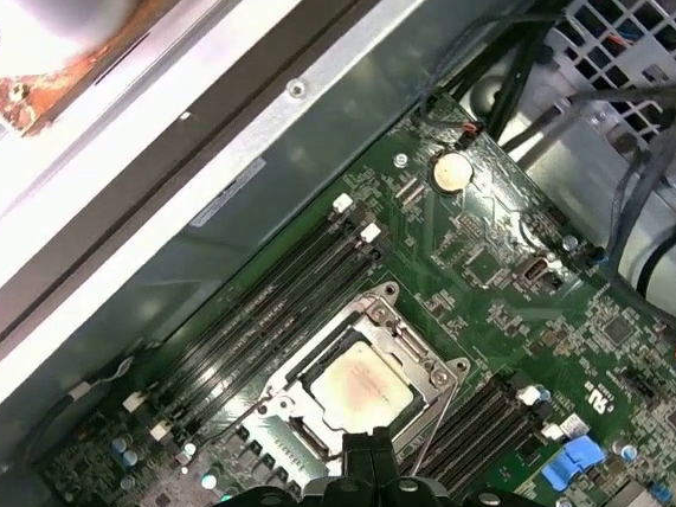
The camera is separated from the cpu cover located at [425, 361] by 24.7 centimeters.
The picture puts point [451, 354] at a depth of 24.9 centimeters.
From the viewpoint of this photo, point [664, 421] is 24.6 centimeters away.
